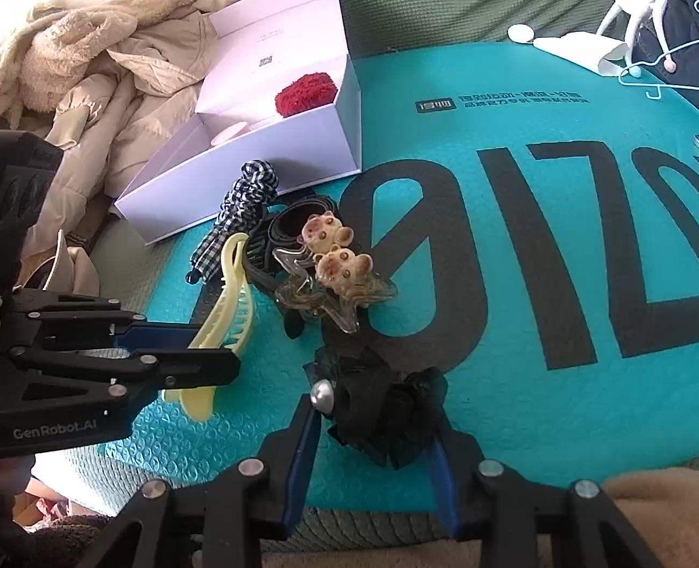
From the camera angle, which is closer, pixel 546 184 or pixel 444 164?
pixel 546 184

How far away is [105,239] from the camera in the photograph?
38.3 cm

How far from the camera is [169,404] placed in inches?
6.47

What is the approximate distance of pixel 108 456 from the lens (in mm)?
152

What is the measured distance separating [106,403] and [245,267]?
0.108 m

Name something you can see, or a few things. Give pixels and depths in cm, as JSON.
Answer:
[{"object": "pearl", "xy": [322, 397], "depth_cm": 10.4}]

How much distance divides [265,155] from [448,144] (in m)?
0.141

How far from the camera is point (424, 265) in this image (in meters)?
0.171

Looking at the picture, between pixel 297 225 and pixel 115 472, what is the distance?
0.196 m

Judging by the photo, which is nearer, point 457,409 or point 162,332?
point 457,409

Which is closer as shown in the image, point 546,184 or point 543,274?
point 543,274

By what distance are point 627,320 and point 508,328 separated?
0.062 metres

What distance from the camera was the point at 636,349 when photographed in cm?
10.4

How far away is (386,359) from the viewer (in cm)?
14.3

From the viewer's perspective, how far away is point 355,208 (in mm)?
219

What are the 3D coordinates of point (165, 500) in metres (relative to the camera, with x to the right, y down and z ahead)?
(-0.046, 0.051, 0.058)

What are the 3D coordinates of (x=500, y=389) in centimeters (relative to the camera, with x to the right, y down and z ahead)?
(6.1, 4.2, 11.8)

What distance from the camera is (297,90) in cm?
27.8
